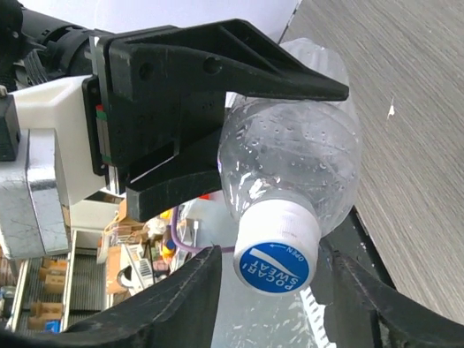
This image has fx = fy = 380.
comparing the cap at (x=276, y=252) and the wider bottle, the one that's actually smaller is the cap.
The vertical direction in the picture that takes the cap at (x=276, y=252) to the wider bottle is up.
